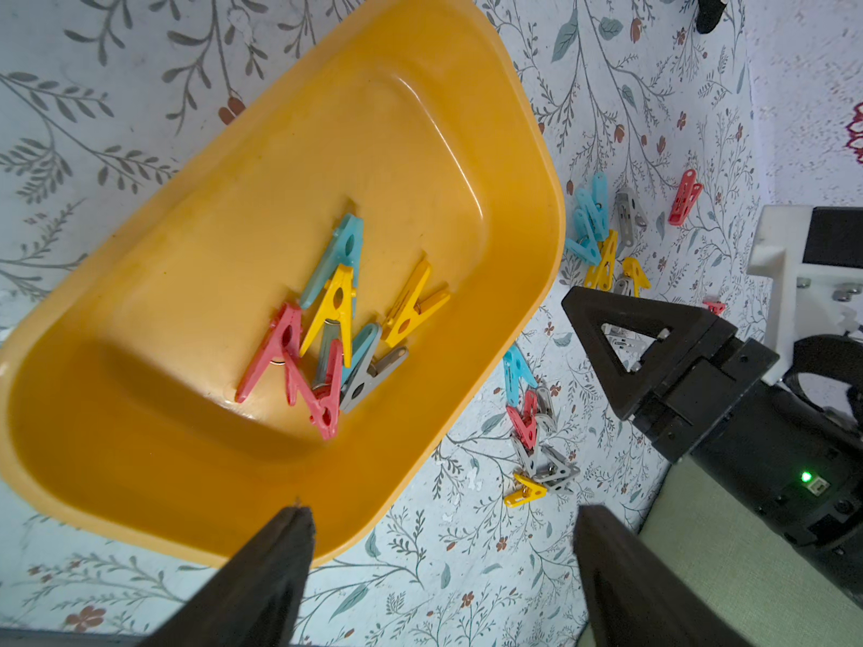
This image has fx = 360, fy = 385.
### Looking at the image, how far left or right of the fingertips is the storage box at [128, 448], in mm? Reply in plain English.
Laterally, the storage box at [128, 448] lies away from the gripper tips by 137mm left.

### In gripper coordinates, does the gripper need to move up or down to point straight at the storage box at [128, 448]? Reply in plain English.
In the tool frame, pointing straight at the storage box at [128, 448] requires the gripper to move down.

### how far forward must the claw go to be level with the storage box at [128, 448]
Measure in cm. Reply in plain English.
In the pointing direction, the distance still to close between the jaws and the storage box at [128, 448] is 5.2cm.

